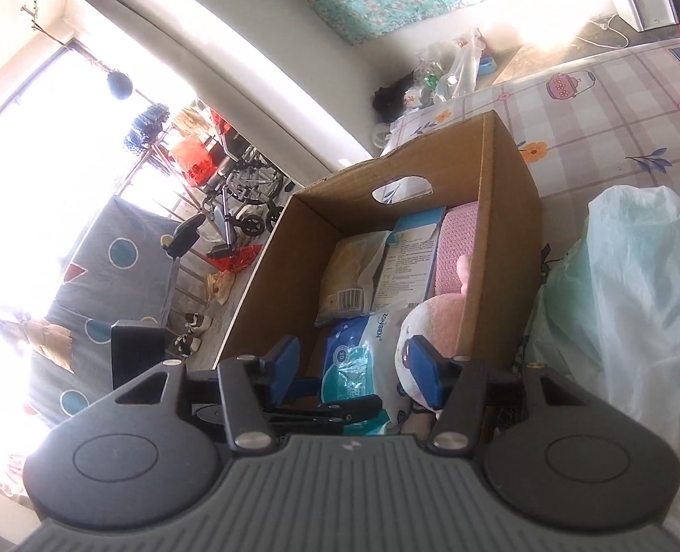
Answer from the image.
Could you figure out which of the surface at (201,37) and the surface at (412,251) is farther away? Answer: surface at (201,37)
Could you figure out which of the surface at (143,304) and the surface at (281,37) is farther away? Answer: surface at (143,304)
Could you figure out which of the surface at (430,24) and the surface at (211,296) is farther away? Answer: surface at (211,296)
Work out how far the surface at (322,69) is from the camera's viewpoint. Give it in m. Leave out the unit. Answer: 1.41
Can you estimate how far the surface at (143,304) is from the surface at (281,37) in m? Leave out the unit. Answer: 1.85
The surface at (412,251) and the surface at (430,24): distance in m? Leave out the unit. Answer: 1.61
